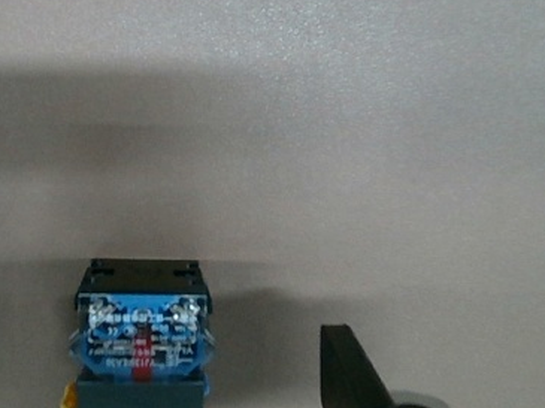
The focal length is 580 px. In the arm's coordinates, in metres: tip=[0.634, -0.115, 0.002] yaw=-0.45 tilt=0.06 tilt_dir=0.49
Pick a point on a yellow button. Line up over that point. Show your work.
Yellow button: pixel (69, 405)
Spot straight below the gripper: (150, 336)
Offset right in the picture ≈ -0.022 m
Offset up in the picture ≈ -0.013 m
Picture right, in the arm's axes = (cos(yaw), sin(yaw)) = (cos(-0.45), sin(-0.45)) = (0.900, -0.435)
Picture up, in the arm's axes = (-sin(yaw), cos(yaw)) = (0.435, 0.900)
Move = offset right * picture right + offset up * picture up = -0.022 * (0.900, -0.435) + (-0.013) * (0.435, 0.900) = (-0.025, -0.002) m
Goal = tip + move = (0.634, -0.115) + (-0.025, -0.002) = (0.609, -0.117) m
Length of the move = sqrt((-0.025)^2 + (-0.002)^2) = 0.025 m
Lined up before moving (within 0.02 m)? 0.025 >= 0.02, so no
